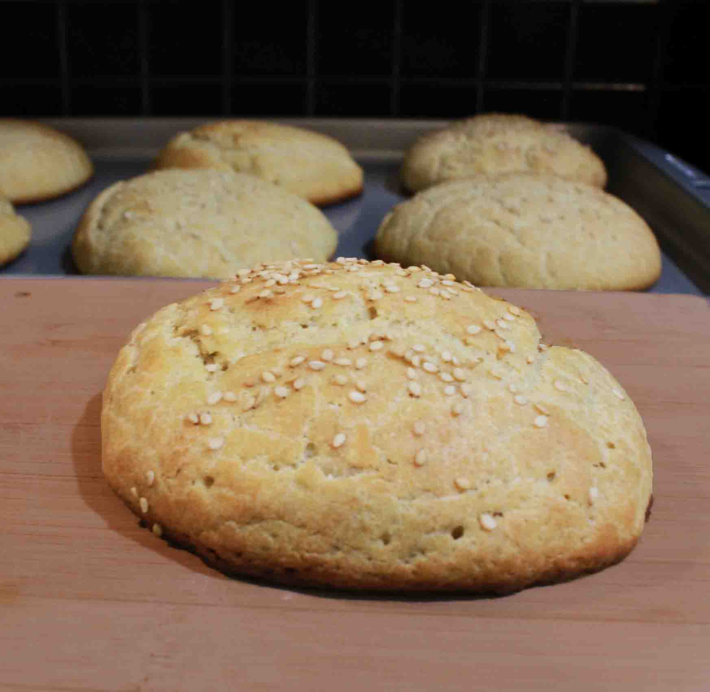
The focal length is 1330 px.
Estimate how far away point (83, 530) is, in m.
0.267
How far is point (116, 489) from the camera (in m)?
0.274
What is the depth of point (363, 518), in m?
0.257
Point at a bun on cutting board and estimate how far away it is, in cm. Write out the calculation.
Pixel: (374, 432)
Endpoints: (106, 394), (651, 475)
Apparent span = √((651 − 106)² + (475 − 394)²) = 551 px
Real span ≈ 11.0 cm
Distance = focal length × real span ÷ apparent span = 1330 × 11.0 ÷ 551 = 26.6 cm
